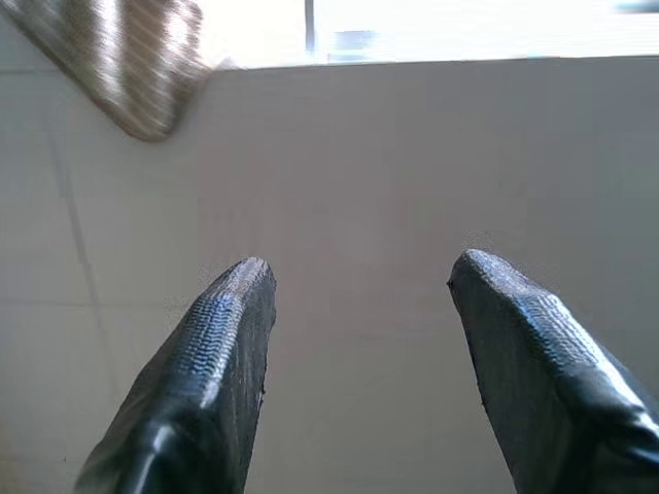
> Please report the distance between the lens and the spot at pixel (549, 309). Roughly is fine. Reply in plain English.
That's 3 inches.
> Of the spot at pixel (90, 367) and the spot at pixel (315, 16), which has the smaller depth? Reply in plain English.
The spot at pixel (315, 16) is nearer the lens.
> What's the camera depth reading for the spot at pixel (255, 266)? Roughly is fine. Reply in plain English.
Maybe 4 inches.
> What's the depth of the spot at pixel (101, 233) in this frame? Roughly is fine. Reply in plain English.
Close to 20 inches.
